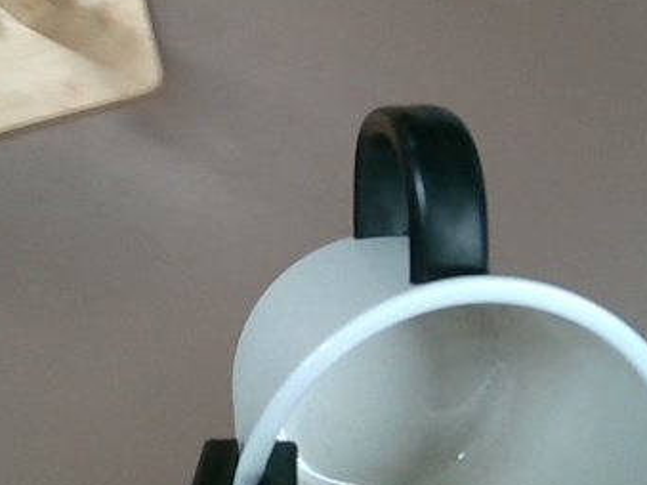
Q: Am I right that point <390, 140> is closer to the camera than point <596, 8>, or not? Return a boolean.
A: True
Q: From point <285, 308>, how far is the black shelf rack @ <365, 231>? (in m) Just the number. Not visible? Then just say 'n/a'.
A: n/a
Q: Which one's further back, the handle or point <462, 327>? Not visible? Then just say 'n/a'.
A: point <462, 327>
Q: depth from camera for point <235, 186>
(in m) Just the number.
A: 0.516
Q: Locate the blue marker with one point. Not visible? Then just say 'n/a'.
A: n/a
